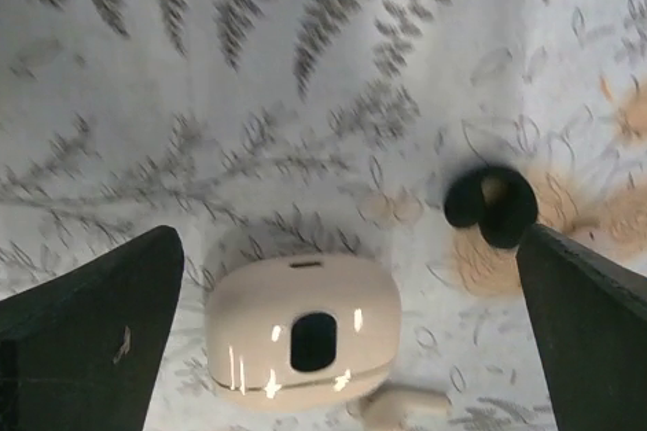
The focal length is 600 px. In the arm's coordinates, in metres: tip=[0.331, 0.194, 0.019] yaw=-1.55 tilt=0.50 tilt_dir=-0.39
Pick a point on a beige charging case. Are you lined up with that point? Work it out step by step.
Beige charging case: pixel (301, 310)
Spot straight below the gripper: (337, 207)
Gap right in the picture ≈ -0.013 m
Gap up in the picture ≈ -0.016 m
Picture right, in the arm's axes = (cos(yaw), sin(yaw)) = (cos(-1.55), sin(-1.55)) = (0.021, -1.000)
Picture up, in the arm's axes = (-sin(yaw), cos(yaw)) = (1.000, 0.021)
Move = gap right × picture right + gap up × picture up = -0.013 × (0.021, -1.000) + (-0.016) × (1.000, 0.021) = (-0.016, 0.013) m
Target = tip + move = (0.331, 0.194) + (-0.016, 0.013) = (0.315, 0.207) m
Distance to move = √((-0.016)² + 0.013²) = 0.021 m
Lined up (within 0.02 m)? 0.021 ≥ 0.02, so no
